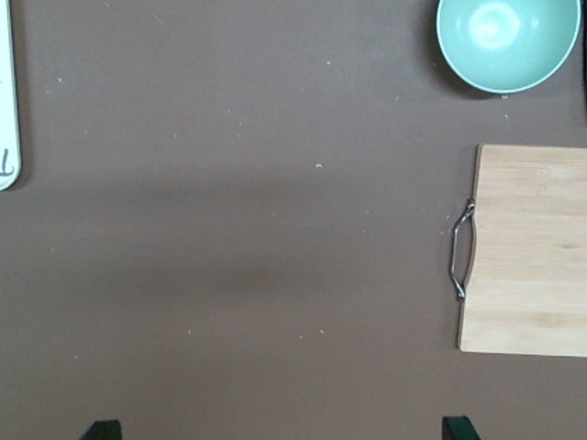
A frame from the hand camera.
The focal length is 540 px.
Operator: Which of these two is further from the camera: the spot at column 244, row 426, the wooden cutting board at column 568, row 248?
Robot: the spot at column 244, row 426
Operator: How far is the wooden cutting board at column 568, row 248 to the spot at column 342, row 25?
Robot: ~0.343 m
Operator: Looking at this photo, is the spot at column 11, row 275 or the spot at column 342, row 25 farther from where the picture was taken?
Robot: the spot at column 11, row 275
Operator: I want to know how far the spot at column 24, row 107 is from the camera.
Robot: ~0.607 m
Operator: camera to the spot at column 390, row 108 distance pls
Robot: ~0.574 m
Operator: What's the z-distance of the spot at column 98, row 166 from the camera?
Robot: ~0.614 m
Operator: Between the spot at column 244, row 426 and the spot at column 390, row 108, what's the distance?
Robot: ~0.421 m
